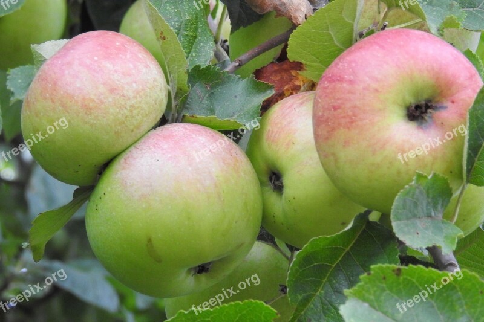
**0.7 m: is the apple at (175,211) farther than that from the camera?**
No.

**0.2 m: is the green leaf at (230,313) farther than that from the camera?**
Yes.

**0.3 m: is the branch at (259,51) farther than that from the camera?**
Yes.

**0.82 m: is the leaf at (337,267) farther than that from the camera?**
No.

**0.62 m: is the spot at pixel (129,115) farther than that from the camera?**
No.

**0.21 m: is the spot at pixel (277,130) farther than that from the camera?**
Yes.

